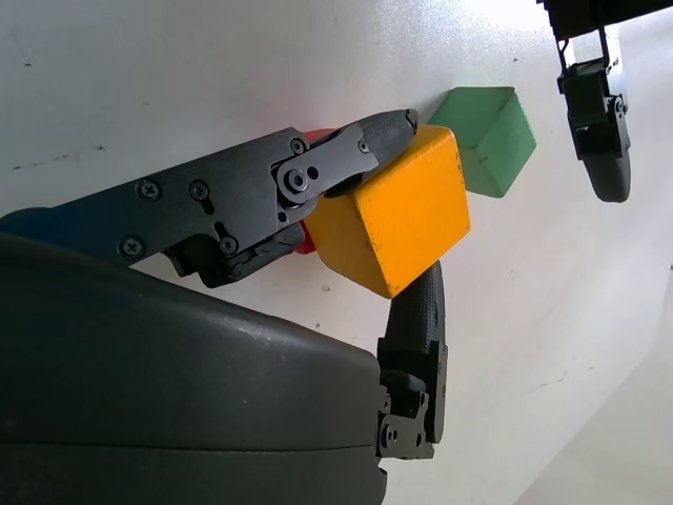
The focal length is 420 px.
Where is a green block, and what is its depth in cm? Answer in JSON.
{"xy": [487, 121], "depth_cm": 24.1}
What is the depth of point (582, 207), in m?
0.42
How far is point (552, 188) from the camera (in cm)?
38.2
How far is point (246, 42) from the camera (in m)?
0.19
